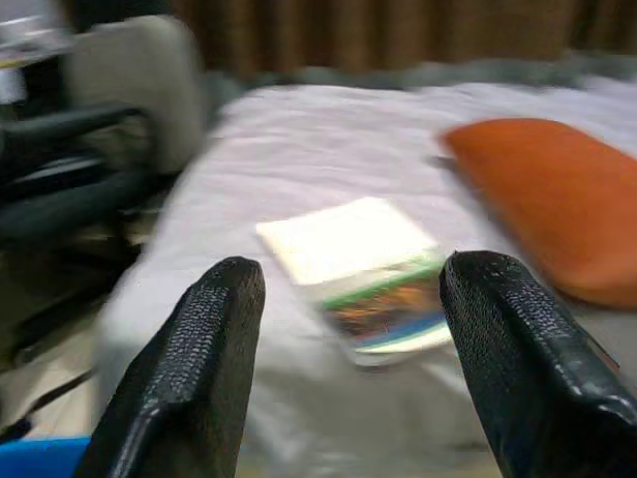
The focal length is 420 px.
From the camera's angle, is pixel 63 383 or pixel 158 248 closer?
pixel 158 248

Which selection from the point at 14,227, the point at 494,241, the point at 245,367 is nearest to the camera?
the point at 245,367

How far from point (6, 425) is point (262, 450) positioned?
2.483 ft

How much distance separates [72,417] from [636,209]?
42.51 inches

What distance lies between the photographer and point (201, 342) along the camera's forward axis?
0.209 feet

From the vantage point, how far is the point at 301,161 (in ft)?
2.792

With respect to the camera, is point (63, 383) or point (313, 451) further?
point (63, 383)

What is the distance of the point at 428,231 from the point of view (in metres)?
0.603

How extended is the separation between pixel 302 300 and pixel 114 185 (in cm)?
64.4

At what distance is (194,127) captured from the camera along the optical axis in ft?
2.950

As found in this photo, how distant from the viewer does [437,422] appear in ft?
1.499

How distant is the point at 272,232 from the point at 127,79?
0.548 metres

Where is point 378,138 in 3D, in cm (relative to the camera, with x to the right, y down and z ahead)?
(13.5, -22.5, 93.7)

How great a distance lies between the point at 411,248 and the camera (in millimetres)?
563

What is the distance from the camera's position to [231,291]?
0.076 metres

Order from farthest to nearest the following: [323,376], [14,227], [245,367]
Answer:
[14,227]
[323,376]
[245,367]

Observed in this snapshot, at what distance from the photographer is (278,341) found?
0.455m

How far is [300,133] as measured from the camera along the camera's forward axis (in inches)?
38.44

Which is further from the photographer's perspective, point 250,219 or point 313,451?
point 250,219

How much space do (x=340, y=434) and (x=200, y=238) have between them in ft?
1.099

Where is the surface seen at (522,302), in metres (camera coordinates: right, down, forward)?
(0.033, 0.010, 0.068)

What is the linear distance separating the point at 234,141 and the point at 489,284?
949mm

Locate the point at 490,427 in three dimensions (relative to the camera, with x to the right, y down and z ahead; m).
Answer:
(0.032, 0.035, 0.076)
